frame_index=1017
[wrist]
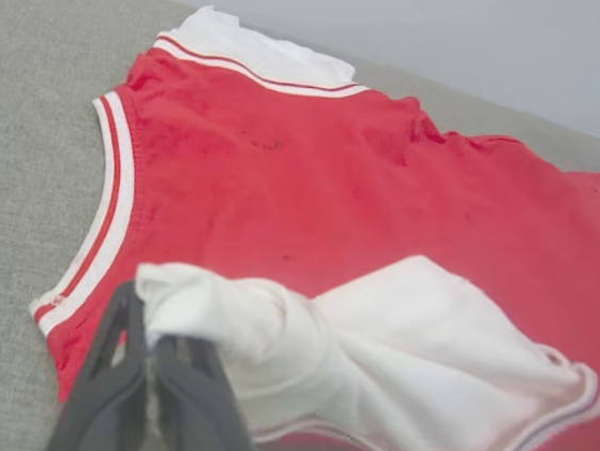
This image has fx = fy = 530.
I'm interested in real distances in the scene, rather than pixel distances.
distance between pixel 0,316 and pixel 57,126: 12.0 centimeters
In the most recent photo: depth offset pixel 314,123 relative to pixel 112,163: 9.5 centimeters
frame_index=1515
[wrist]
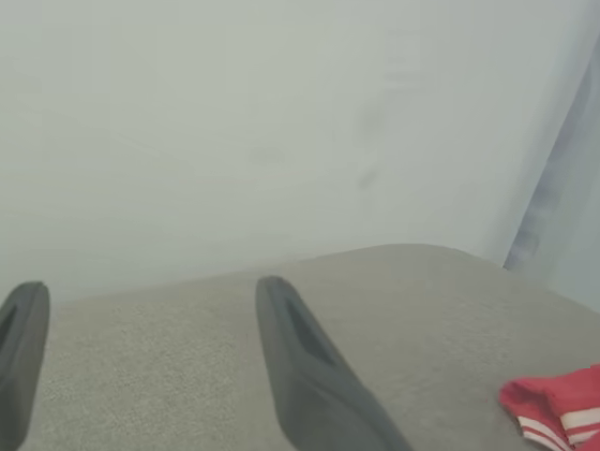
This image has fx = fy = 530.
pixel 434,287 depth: 53.1 centimeters
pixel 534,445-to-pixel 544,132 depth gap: 73.2 centimeters
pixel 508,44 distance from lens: 91.1 centimeters
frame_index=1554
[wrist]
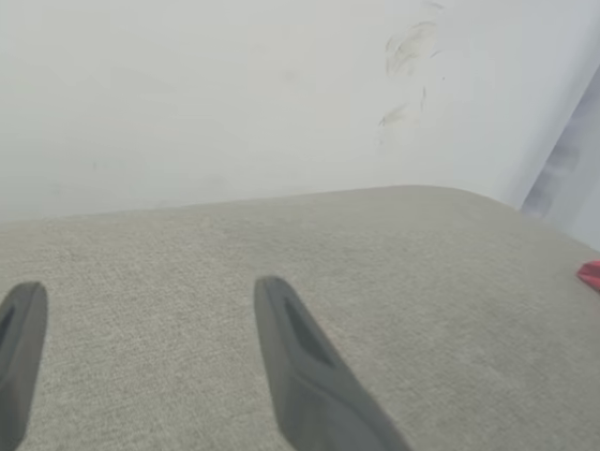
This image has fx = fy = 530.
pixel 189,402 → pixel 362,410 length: 16.1 centimeters
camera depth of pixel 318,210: 46.7 centimeters
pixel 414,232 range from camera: 46.2 centimeters
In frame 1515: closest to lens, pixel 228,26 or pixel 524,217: Pixel 228,26
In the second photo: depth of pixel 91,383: 29.7 centimeters
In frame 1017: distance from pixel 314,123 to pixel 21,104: 18.0 centimeters
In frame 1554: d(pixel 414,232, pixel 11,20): 38.2 centimeters
